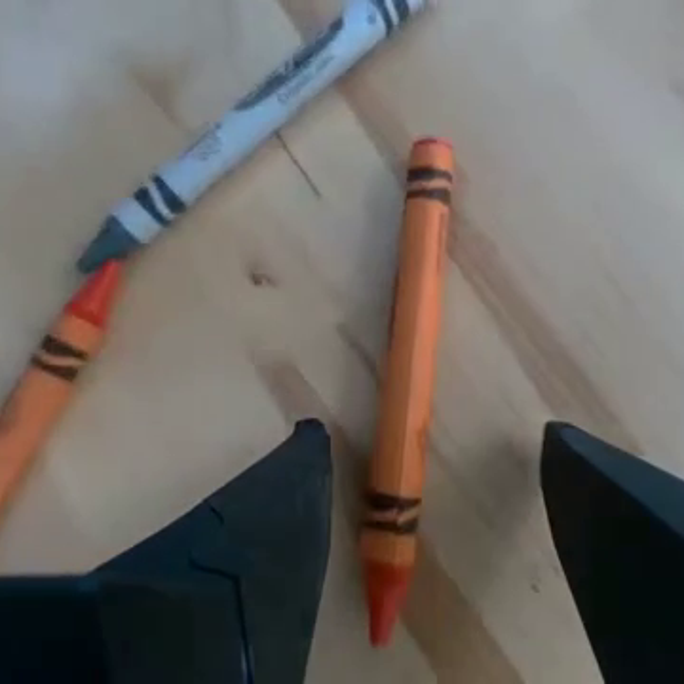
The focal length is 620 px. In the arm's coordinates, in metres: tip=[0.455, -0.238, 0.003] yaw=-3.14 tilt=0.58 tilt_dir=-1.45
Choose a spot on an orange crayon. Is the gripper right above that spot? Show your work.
Orange crayon: pixel (401, 361)
Spot straight below the gripper: (447, 448)
Gap right in the picture: about -0.009 m
Gap up in the picture: about 0.015 m
Picture right, in the arm's axes = (cos(yaw), sin(yaw)) = (cos(-3.14), sin(-3.14)) = (-1.000, -0.002)
Picture up, in the arm's axes = (-sin(yaw), cos(yaw)) = (0.002, -1.000)
Move = gap right * picture right + gap up * picture up = -0.009 * (-1.000, -0.002) + 0.015 * (0.002, -1.000) = (0.009, -0.015) m
New position = tip + move = (0.455, -0.238) + (0.009, -0.015) = (0.464, -0.253) m
Distance to move = sqrt(0.009^2 + (-0.015)^2) = 0.017 m
Lined up (within 0.02 m)? 0.017 < 0.02, so yes
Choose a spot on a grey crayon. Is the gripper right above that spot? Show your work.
Grey crayon: pixel (251, 120)
Spot straight below the gripper: (447, 448)
Gap right in the picture: about -0.039 m
Gap up in the picture: about 0.064 m
Picture right, in the arm's axes = (cos(yaw), sin(yaw)) = (cos(-3.14), sin(-3.14)) = (-1.000, -0.002)
Picture up, in the arm's axes = (-sin(yaw), cos(yaw)) = (0.002, -1.000)
Move = gap right * picture right + gap up * picture up = -0.039 * (-1.000, -0.002) + 0.064 * (0.002, -1.000) = (0.039, -0.064) m
New position = tip + move = (0.455, -0.238) + (0.039, -0.064) = (0.494, -0.302) m
Distance to move = sqrt(0.039^2 + (-0.064)^2) = 0.075 m
Lined up (within 0.02 m)? 0.075 >= 0.02, so no
